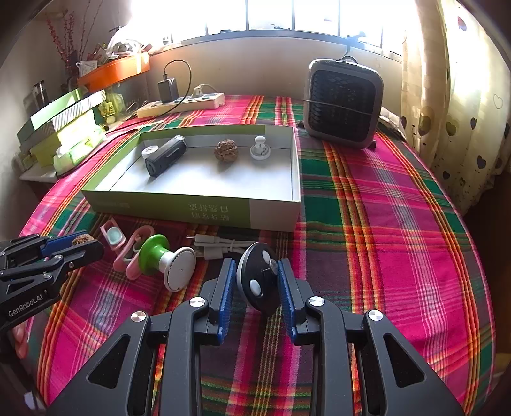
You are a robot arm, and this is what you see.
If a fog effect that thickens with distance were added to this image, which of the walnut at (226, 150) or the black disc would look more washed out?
the walnut
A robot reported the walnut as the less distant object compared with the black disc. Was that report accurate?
no
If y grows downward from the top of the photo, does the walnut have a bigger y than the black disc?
no
